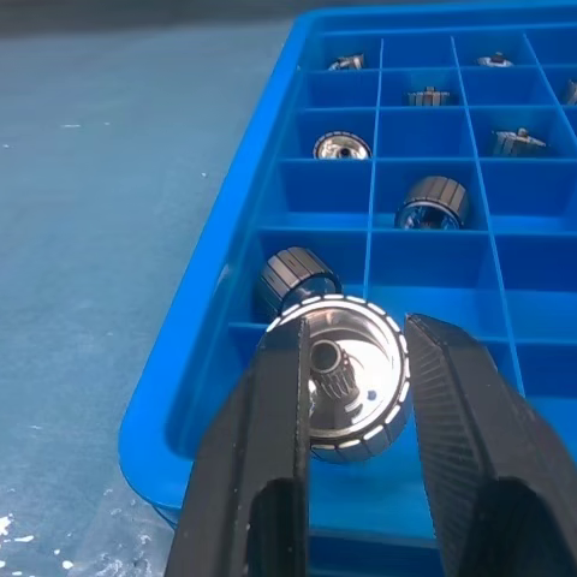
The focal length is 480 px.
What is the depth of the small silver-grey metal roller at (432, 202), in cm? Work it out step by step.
Real span ≈ 3.0 cm
Opposite edges: (404, 202), (469, 202)
Span in the image = 469 - 404 = 65 px
Depth = focal length * real span / span in the image = 480 * 3.0 / 65 = 22.2 cm
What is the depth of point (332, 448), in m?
0.101
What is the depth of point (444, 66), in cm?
34.5
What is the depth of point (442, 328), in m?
0.087
